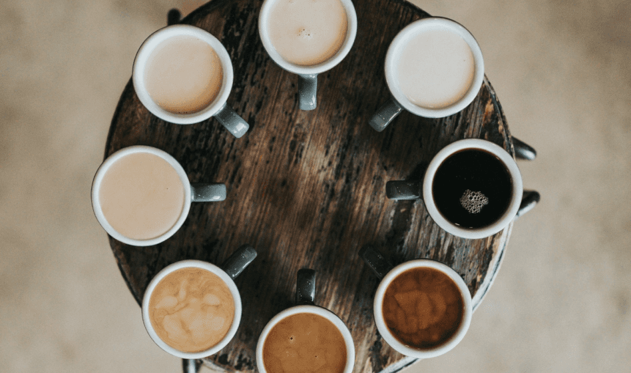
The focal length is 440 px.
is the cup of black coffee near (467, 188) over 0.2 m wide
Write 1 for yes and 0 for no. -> 0
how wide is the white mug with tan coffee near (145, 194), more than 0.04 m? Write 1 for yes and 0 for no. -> 1
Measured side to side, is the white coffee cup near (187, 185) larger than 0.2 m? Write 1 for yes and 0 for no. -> 0
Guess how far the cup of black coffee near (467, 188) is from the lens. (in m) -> around 0.404 m
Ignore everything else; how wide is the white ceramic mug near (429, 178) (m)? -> around 0.081 m
